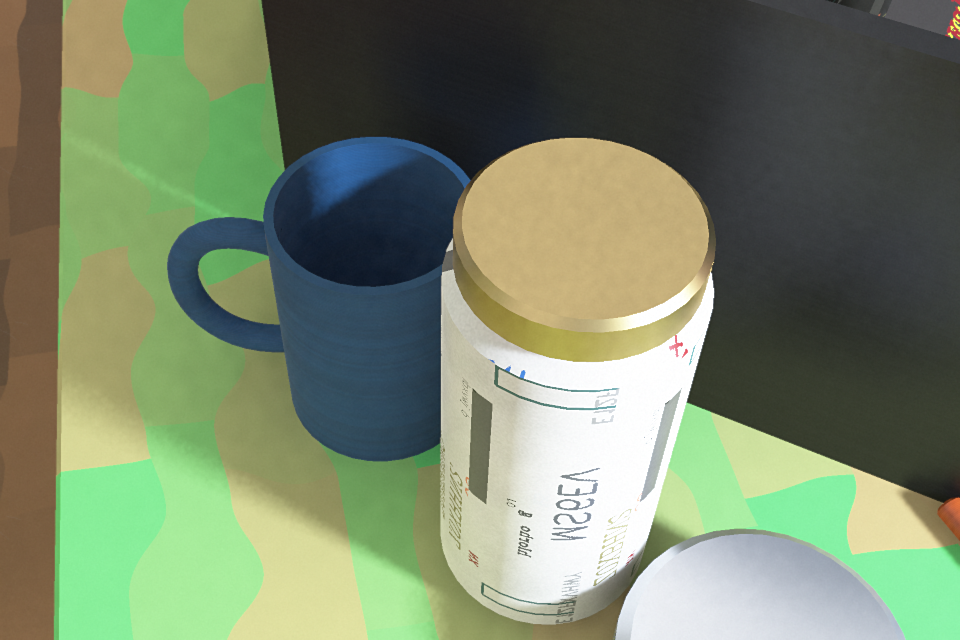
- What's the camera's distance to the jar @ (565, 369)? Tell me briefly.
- Maybe 27.5cm.
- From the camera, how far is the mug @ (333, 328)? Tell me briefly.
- Approximately 36.0cm.
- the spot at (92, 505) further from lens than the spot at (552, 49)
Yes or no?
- yes
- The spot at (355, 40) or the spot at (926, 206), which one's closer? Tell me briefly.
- the spot at (926, 206)
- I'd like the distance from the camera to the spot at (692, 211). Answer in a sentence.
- The spot at (692, 211) sits about 28.3cm away.
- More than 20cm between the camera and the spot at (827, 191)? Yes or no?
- yes
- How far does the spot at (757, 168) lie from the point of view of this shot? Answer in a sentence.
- I'd estimate 34.2cm.
